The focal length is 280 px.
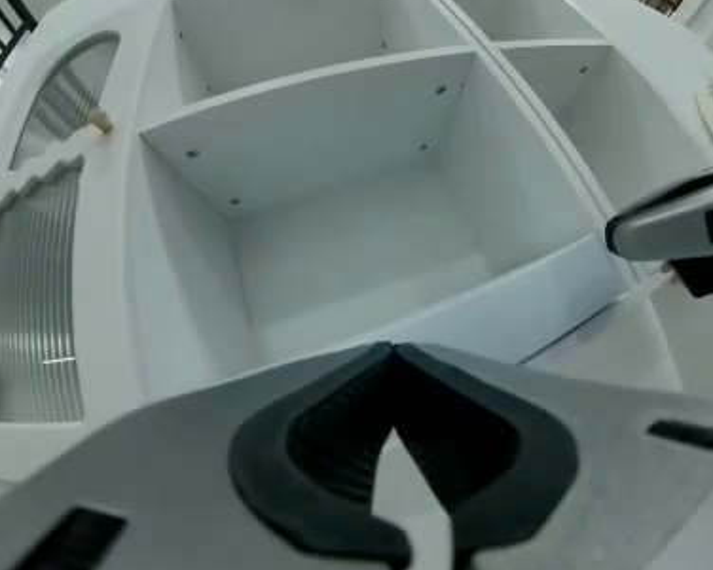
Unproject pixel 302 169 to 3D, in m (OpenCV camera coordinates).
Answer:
(-0.080, -0.161, 0.383)

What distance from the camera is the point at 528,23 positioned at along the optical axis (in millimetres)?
361

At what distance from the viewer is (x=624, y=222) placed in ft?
0.39

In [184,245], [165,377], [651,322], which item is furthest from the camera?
[651,322]

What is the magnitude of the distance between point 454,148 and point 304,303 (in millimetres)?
334

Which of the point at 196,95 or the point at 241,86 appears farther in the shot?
the point at 241,86

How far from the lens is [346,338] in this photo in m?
0.43

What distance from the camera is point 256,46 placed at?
41.2 cm

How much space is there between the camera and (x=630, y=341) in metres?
0.41

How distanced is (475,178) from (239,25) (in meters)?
0.49

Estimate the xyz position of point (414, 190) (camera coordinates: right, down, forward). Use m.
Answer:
(0.098, -0.160, 0.461)

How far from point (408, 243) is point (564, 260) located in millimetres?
270

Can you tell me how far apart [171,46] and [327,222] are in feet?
1.24

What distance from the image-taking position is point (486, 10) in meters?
0.41

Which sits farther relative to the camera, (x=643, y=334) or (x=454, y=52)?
(x=643, y=334)

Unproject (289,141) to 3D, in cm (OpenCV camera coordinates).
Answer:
(-8.6, -17.0, 31.5)

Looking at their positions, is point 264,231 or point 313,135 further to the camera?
point 264,231

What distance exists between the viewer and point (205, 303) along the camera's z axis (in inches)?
12.62

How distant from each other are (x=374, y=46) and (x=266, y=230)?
45.2 centimetres

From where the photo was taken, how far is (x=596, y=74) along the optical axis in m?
0.30

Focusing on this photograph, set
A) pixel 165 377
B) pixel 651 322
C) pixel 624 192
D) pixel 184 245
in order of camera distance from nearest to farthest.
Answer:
pixel 165 377 < pixel 184 245 < pixel 624 192 < pixel 651 322

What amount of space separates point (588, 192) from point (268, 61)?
0.59 m

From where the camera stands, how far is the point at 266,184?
1.284ft
